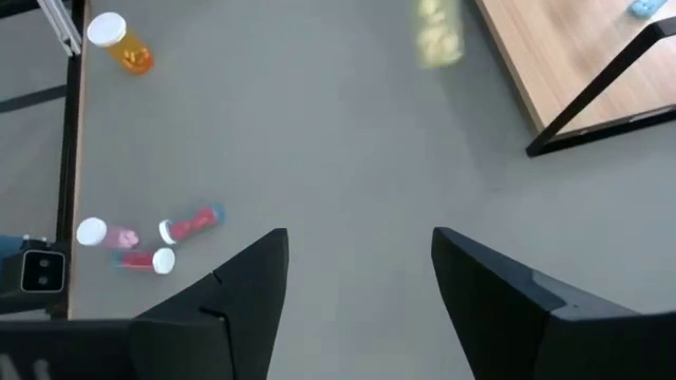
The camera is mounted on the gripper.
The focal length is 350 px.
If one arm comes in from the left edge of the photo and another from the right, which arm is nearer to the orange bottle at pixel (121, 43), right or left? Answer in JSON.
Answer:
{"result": "left"}
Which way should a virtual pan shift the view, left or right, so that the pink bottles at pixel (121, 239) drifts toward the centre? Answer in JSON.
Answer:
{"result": "left"}
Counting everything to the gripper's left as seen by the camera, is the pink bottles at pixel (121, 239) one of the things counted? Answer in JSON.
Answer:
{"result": "yes"}
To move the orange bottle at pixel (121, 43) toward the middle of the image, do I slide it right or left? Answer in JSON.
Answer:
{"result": "right"}
